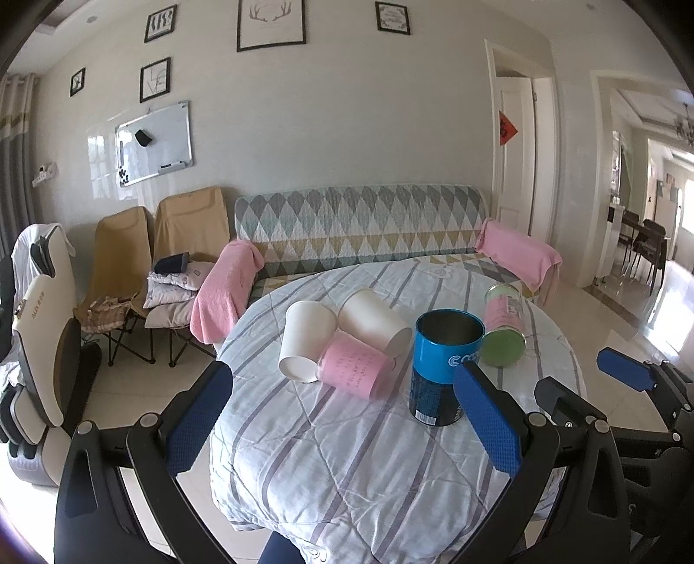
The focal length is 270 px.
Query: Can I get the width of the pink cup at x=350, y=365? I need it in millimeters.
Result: About 65 mm
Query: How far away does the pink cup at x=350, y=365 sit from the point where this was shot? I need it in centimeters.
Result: About 26.2 cm
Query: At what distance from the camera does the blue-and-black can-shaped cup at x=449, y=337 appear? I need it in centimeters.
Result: About 23.4 cm
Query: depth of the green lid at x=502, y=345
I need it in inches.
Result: About 11.1 in
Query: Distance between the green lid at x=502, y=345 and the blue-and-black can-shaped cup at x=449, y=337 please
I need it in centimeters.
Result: About 11.2 cm
